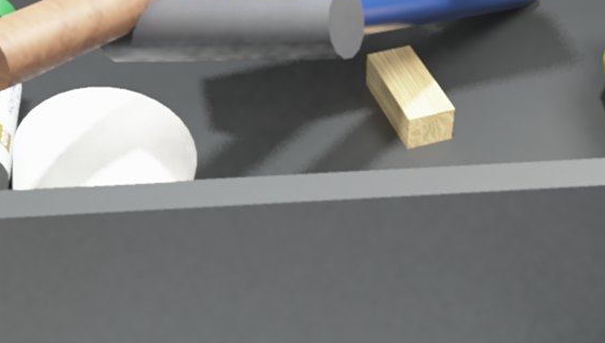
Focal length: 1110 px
Range to the hammer @ column 311, row 16 in centimetres?
Approx. 40 cm.

Please give distance of the block @ column 409, row 96 from the hammer @ column 311, row 16. [centimetres]
Approx. 22 cm.

Estimate the camera's range to the block @ column 409, row 96. [centimetres]
Approx. 61 cm.

Could you estimate how far the point at column 34, row 102 is from the camera in centimetres?
Approx. 65 cm.

What distance separates the point at column 405, row 162 from the point at column 95, row 173 in centimetres?
Approx. 19 cm.

